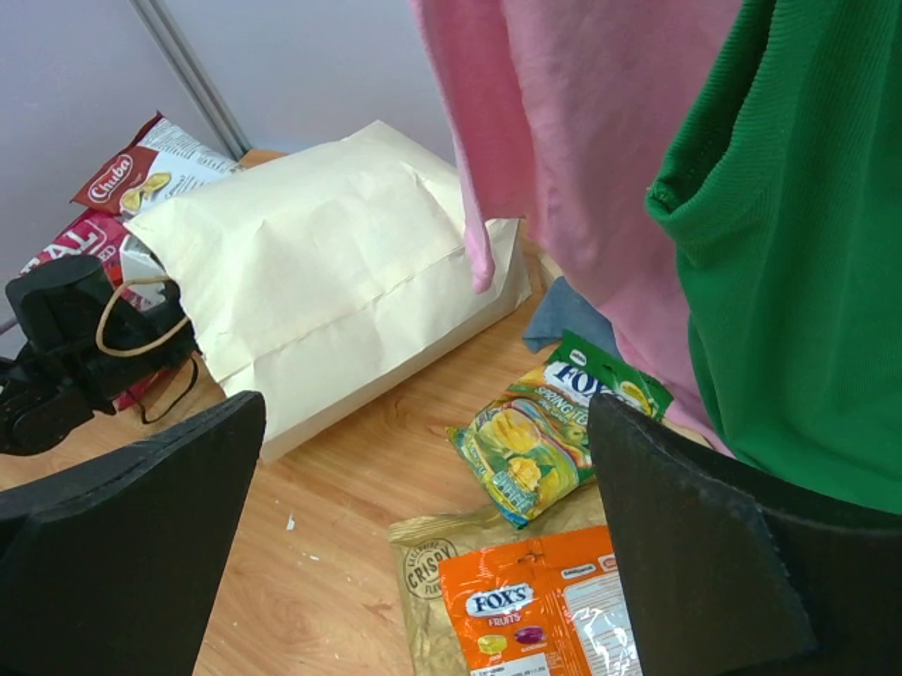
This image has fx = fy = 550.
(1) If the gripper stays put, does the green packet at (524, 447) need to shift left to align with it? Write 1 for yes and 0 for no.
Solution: 1
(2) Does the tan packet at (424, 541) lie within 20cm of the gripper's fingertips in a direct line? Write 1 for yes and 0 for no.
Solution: 0
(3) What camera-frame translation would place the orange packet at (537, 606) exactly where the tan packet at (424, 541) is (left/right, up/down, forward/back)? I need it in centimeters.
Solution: left by 7.4, then up by 1.2, then forward by 7.6
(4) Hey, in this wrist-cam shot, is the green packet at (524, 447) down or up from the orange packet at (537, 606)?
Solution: up
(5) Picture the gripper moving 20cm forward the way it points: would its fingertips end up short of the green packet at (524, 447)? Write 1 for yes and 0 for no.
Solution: 0
